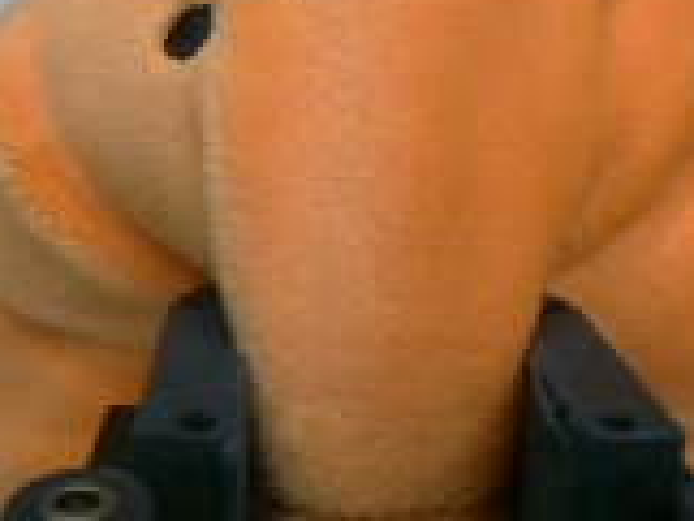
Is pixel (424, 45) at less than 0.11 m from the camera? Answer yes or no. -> yes
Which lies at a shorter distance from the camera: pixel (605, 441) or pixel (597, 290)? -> pixel (605, 441)
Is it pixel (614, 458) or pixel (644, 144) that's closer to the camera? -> pixel (614, 458)
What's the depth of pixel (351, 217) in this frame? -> 0.084 m
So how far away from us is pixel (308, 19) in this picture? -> 0.084 m
